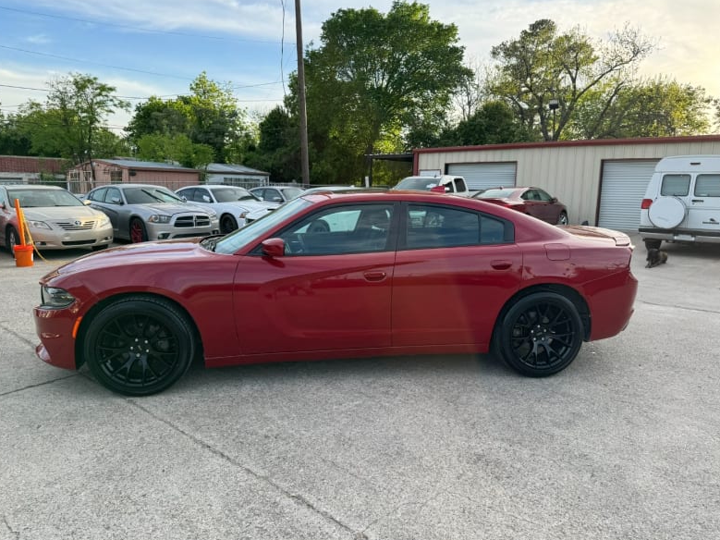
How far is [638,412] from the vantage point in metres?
3.52

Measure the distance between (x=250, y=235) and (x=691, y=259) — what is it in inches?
438

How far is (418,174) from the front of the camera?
2201cm

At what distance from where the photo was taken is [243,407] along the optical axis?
11.5ft

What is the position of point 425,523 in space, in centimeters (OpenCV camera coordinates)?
(30, 116, 234)

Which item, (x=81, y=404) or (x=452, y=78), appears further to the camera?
(x=452, y=78)

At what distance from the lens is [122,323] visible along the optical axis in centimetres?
357

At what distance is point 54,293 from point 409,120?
1645 inches

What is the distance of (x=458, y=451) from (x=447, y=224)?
1.78 metres

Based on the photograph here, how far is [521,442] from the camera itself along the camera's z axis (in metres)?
3.08

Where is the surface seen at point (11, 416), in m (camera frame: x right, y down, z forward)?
(-2.29, 0.96, 3.34)

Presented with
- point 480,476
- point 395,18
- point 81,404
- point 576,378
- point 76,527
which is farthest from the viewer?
point 395,18

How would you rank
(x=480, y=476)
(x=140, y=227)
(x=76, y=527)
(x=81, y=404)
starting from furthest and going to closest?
(x=140, y=227), (x=81, y=404), (x=480, y=476), (x=76, y=527)

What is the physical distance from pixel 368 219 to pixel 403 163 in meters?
42.3

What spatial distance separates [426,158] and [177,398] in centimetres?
1983

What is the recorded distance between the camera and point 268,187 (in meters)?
16.4

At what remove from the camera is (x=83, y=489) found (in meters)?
2.56

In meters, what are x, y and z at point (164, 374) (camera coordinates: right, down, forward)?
(-1.41, 0.75, 3.65)

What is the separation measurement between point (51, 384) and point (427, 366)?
297cm

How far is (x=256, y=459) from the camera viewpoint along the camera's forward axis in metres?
2.85

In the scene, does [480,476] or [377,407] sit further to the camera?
[377,407]

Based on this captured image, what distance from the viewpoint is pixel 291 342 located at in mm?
3763

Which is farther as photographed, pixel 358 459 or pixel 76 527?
pixel 358 459
